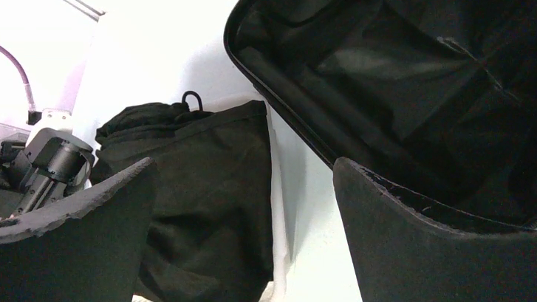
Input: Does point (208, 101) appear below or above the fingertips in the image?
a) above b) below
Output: a)
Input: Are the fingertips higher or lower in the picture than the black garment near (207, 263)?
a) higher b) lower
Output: a)
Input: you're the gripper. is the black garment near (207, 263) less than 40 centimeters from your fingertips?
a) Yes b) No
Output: a)
